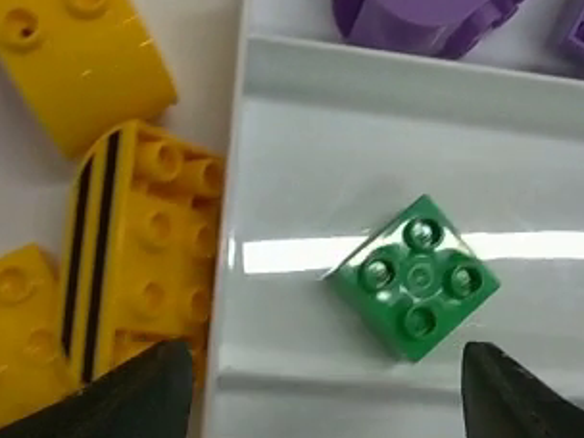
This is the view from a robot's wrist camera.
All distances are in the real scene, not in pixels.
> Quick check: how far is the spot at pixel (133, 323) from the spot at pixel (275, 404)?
Approximately 49 mm.
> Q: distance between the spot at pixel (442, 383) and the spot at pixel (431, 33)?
Approximately 94 mm.
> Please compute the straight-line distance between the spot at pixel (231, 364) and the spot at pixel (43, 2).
Approximately 98 mm.
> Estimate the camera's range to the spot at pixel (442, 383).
Approximately 205 mm.
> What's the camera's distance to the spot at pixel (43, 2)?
Approximately 178 mm.
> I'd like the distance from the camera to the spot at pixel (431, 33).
Approximately 194 mm.
